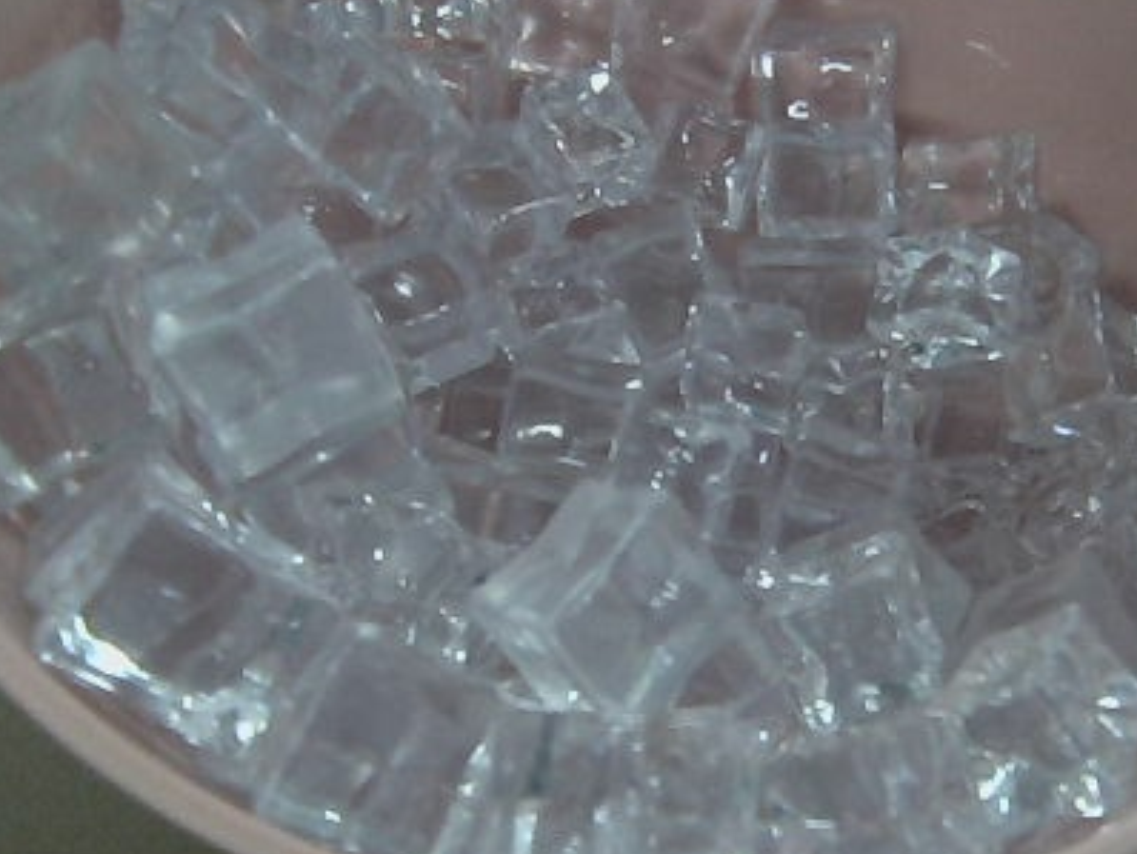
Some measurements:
width (the ice at [267, 349]): 2.6 cm
the ice at [267, 349] camera depth: 16.6 cm
